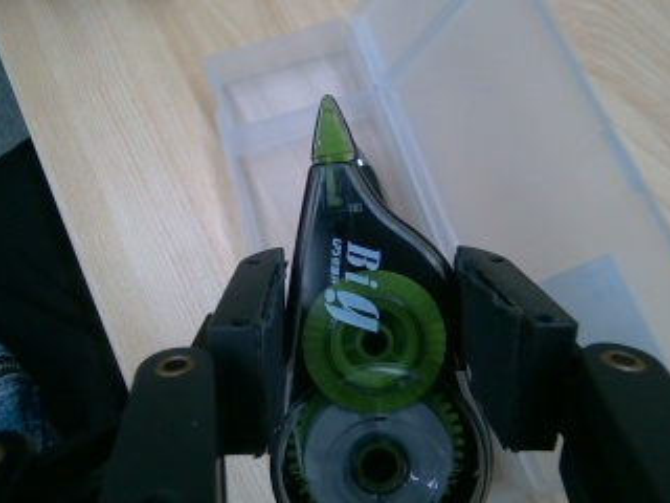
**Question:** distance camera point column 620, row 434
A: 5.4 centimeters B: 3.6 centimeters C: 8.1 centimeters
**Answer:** A

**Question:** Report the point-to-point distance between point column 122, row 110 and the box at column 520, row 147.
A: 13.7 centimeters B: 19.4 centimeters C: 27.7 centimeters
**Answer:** B

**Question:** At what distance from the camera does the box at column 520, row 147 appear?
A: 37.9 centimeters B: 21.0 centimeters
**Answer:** B

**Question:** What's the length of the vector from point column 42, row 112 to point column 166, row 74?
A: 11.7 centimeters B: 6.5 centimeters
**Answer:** B

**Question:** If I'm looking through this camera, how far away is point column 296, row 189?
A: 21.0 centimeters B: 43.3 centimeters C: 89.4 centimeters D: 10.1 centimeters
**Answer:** A

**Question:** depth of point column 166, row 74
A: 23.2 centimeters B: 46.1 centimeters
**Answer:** A

